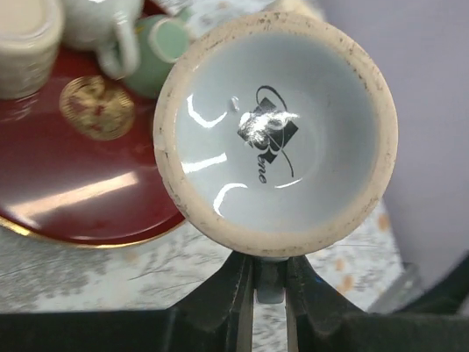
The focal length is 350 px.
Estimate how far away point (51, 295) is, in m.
0.316
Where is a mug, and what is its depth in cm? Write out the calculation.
Location: (162, 33)
Edges: (147, 97), (167, 16)
Apparent size = √((167 - 147)² + (97 - 16)²) = 83 px
Physical size ≈ 8.8 cm
Depth = focal length · physical size / apparent size = 350 · 8.8 / 83 = 37.1 cm
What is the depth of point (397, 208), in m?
0.756
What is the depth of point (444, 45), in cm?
59.4
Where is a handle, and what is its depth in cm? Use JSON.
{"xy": [121, 63], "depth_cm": 34.8}
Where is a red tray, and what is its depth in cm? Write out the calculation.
Location: (81, 182)
Edges: (92, 54), (92, 246)
Apparent size = 246 - 54 = 192 px
Physical size ≈ 20.5 cm
Depth = focal length · physical size / apparent size = 350 · 20.5 / 192 = 37.4 cm
